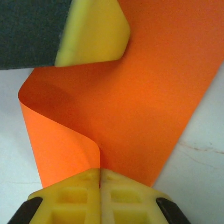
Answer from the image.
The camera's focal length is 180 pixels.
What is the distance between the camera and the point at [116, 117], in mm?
I'd estimate 98 millimeters.
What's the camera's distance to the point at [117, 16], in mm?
Roughly 73 millimeters from the viewpoint.
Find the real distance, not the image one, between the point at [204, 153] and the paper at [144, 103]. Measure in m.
approx 0.033 meters
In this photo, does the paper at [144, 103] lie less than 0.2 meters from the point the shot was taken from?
yes
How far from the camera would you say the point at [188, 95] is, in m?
0.082 meters from the camera.
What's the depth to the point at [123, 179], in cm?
7.9 centimeters or so.
